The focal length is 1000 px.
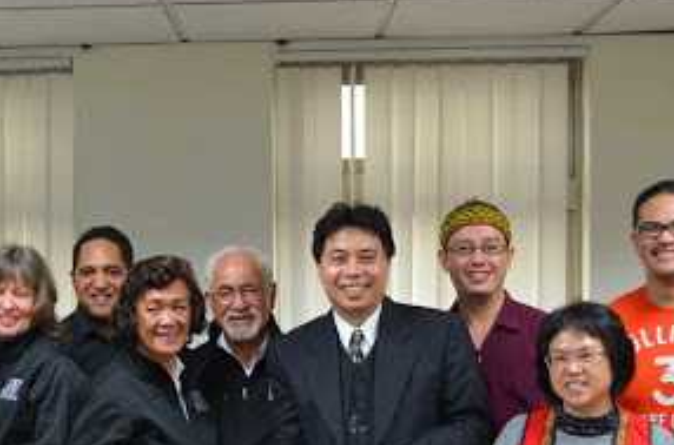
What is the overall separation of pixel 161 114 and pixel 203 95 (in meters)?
0.22

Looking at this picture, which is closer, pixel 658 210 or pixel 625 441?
pixel 625 441

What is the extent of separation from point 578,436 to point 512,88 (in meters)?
2.84

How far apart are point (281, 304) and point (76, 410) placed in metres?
2.18

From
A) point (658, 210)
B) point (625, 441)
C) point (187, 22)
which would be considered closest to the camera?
point (625, 441)

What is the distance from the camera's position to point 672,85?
5043 millimetres

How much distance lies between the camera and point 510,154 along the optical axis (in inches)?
198

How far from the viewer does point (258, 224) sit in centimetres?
481

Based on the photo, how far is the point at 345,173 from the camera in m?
4.96

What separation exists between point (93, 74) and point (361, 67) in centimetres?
131

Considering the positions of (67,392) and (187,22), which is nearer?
(67,392)

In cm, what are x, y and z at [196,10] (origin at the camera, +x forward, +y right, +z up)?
(425, -60, 89)

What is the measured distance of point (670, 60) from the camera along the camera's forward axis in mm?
5040

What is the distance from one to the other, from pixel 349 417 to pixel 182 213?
237cm

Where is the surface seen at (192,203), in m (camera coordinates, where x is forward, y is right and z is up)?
(4.81, -0.70, 0.09)

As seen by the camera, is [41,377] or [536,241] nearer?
[41,377]

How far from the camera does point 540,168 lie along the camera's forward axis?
5045mm

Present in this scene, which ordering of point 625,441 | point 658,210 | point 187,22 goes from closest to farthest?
point 625,441, point 658,210, point 187,22

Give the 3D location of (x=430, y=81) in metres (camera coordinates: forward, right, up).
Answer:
(5.02, 0.43, 0.67)

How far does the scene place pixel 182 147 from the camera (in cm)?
483

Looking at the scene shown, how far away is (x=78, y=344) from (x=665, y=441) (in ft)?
5.93

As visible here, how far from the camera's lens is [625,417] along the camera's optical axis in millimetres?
2505

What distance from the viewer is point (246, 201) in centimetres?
482
